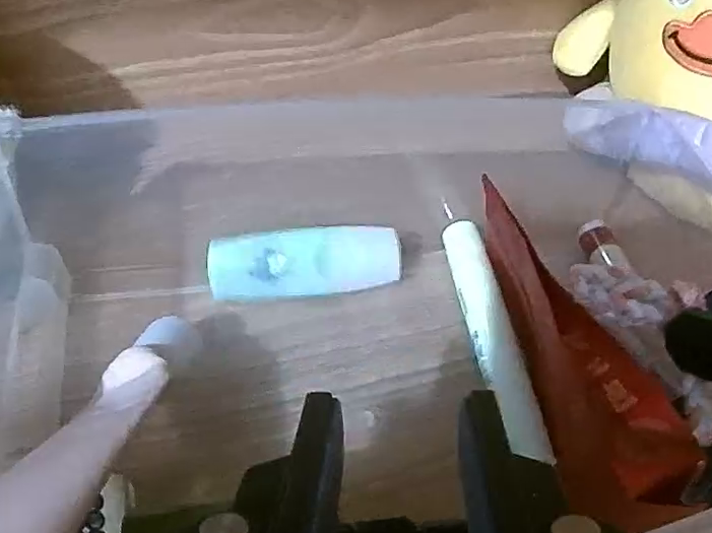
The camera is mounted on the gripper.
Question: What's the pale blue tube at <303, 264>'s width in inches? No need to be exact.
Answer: roughly 1 inch

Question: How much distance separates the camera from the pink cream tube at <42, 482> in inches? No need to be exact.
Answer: roughly 4 inches

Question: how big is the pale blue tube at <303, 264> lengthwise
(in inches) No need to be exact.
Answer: roughly 3 inches

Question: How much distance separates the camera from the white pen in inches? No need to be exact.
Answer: roughly 8 inches

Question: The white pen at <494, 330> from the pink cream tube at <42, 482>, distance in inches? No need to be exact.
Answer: roughly 6 inches

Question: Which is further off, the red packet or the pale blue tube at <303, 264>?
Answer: the pale blue tube

